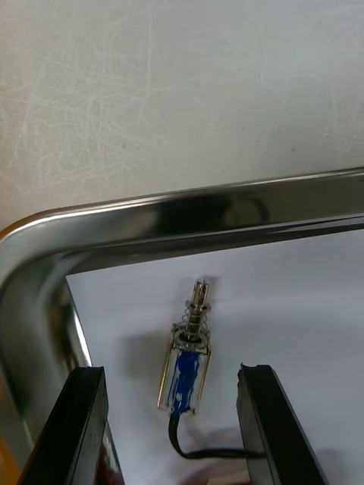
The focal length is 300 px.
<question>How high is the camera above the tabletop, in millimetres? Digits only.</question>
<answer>107</answer>
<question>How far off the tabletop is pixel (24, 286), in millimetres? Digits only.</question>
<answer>22</answer>
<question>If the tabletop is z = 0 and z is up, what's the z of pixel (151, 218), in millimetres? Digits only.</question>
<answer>29</answer>
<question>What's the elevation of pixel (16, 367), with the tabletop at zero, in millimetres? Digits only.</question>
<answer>24</answer>
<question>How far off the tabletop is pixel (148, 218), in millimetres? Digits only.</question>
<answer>29</answer>
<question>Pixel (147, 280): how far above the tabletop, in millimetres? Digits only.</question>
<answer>0</answer>
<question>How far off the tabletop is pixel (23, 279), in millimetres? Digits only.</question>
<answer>24</answer>
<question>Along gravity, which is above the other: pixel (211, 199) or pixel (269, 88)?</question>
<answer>pixel (211, 199)</answer>
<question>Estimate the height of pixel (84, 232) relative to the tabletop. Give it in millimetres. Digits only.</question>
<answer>29</answer>
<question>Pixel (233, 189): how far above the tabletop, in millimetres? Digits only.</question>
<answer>29</answer>
